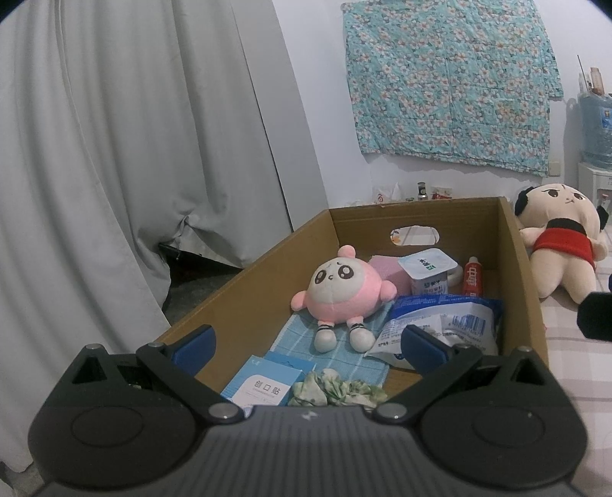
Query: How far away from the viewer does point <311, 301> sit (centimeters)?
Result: 28.1 cm from the camera.
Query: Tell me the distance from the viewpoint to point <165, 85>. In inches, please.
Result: The camera is 43.2 in from point <165, 85>.
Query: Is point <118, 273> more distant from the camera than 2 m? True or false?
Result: False
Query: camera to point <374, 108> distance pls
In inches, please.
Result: Approximately 63.3 in.
